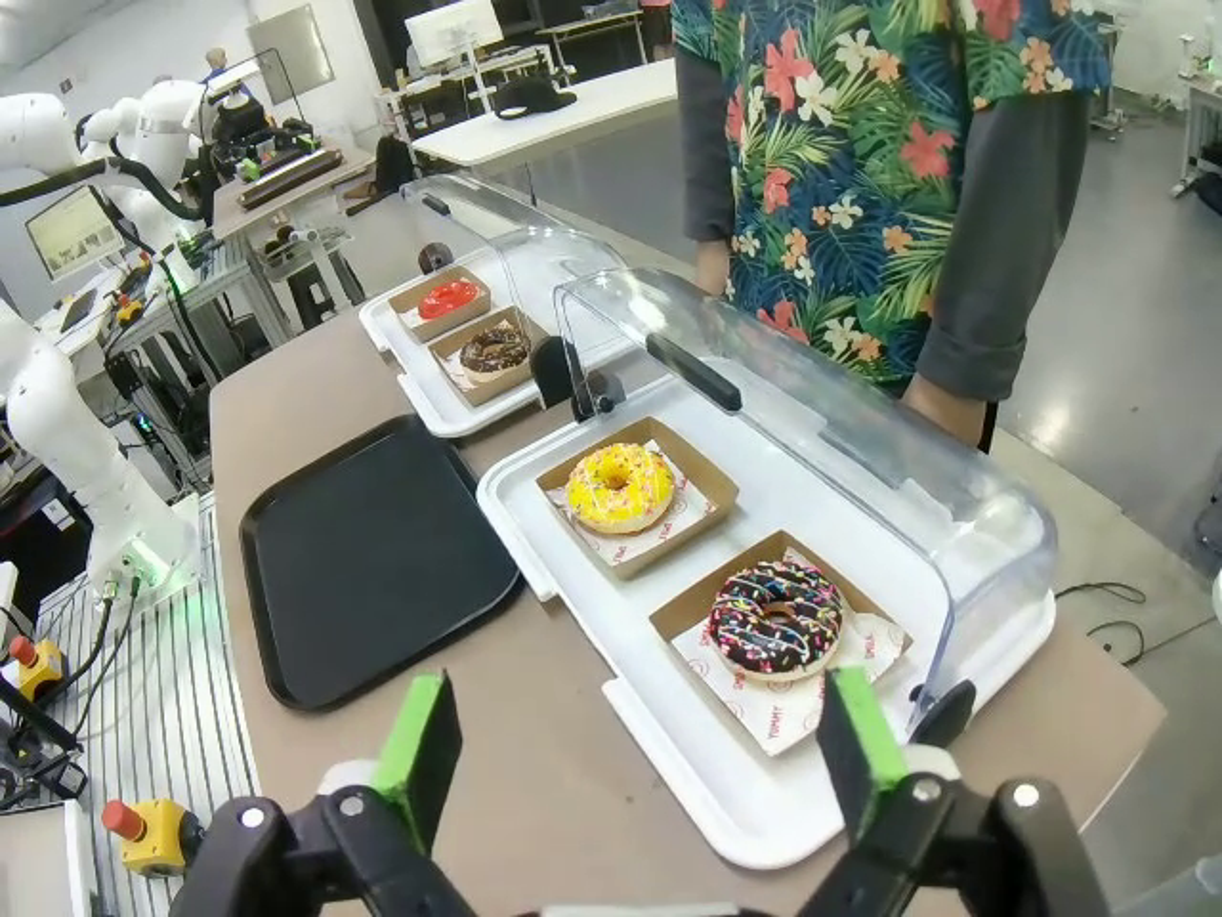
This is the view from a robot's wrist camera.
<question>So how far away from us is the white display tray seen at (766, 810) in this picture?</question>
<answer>The camera is 37.6 centimetres from the white display tray seen at (766, 810).</answer>
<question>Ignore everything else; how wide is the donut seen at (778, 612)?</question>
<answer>Looks like 8.6 centimetres.</answer>
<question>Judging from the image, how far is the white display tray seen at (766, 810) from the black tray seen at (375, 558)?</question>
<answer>42.6 centimetres or so.</answer>
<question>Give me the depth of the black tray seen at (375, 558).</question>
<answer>Roughly 63.8 centimetres from the viewpoint.</answer>
